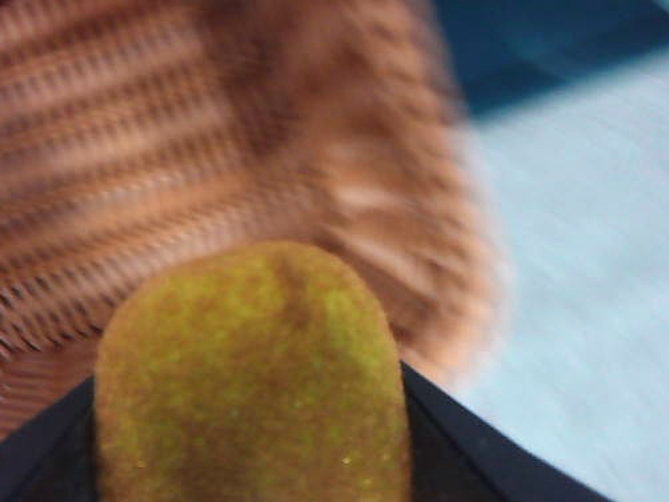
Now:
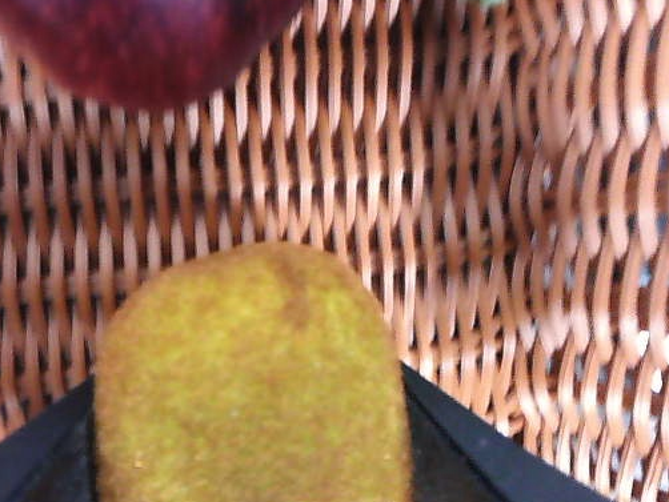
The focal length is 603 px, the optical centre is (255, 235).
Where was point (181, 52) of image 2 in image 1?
out of view
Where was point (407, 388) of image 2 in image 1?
on the gripper
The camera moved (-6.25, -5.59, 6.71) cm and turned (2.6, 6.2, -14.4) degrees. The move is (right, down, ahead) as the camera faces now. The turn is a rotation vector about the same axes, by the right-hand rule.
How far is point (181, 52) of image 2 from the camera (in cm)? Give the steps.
Same point in image 1: out of view, so can't triangulate
Depth ≈ 9.2 cm
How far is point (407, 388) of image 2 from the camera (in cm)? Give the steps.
Same point in image 1: it moves with the camera, so can't triangulate
Depth ≈ 10.7 cm
